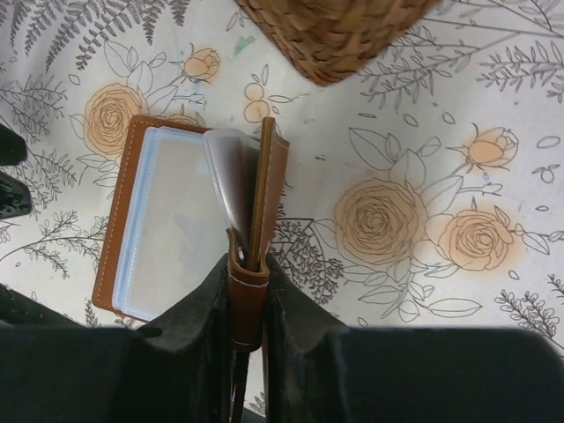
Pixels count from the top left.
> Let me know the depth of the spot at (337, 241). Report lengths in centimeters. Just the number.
17.9
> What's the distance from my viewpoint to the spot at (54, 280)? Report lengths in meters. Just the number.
0.205
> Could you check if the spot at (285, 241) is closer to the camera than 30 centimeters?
Yep.
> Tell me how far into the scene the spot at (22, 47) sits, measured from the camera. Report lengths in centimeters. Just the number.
21.2
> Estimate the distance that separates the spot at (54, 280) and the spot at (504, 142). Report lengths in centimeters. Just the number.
23.6
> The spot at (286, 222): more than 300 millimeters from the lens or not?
Nope.
